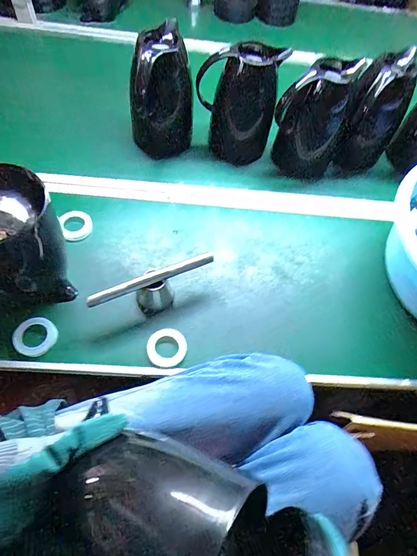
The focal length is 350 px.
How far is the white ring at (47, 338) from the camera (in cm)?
51.3
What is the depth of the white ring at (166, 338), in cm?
53.0
